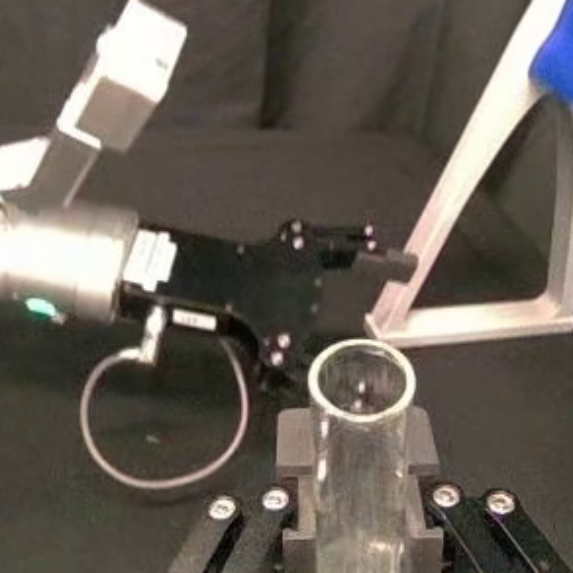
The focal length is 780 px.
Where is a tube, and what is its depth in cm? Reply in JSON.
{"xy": [360, 379], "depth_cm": 14.1}
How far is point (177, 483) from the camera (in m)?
0.394
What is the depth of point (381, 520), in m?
0.138
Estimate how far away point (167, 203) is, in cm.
69.2
